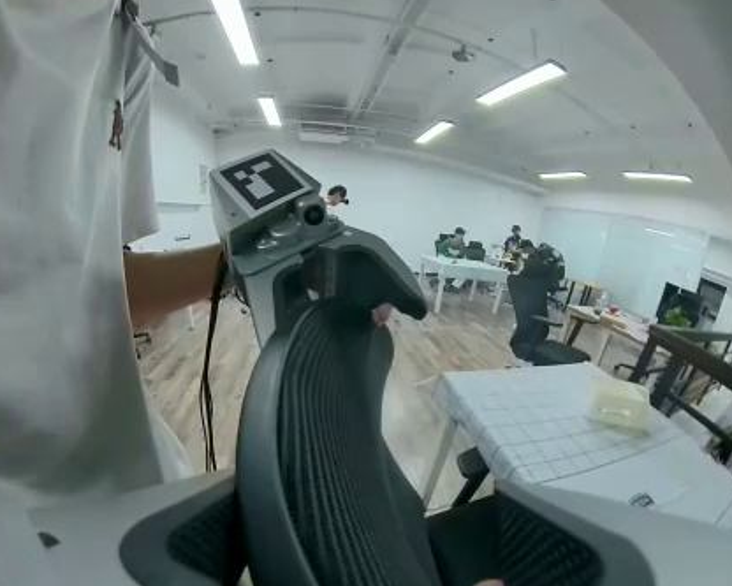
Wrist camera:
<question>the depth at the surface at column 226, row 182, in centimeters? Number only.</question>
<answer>21.3</answer>
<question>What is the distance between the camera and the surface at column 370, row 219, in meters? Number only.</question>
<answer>5.608</answer>
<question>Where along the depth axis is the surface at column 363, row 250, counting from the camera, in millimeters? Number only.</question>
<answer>240</answer>
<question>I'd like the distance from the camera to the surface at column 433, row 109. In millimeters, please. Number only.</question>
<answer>4657</answer>
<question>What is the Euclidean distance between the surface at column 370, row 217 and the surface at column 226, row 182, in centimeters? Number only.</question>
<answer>559.6</answer>
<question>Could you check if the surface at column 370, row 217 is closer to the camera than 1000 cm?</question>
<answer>Yep.</answer>
